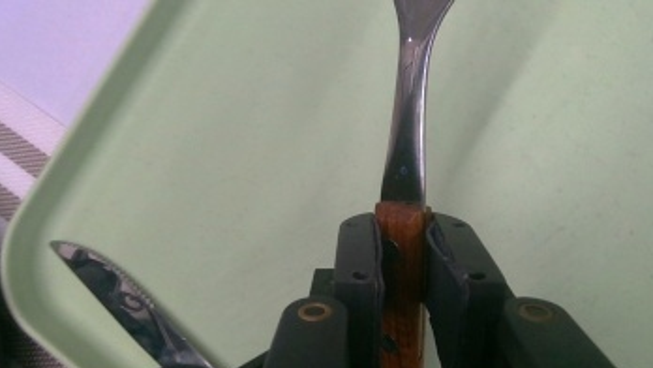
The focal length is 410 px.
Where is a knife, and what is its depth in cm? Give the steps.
Location: (130, 305)
Opposite edges: (119, 324), (149, 296)
Size in the image = √((149 - 119)² + (324 - 296)²) = 41 px
Actual size ≈ 1.7 cm
Distance from the camera = focal length × actual size / size in the image = 410 × 1.7 / 41 = 17.0 cm
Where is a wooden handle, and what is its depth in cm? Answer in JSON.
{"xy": [402, 220], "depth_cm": 9.5}
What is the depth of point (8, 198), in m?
0.177
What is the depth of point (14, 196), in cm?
17.7
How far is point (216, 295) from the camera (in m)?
0.158
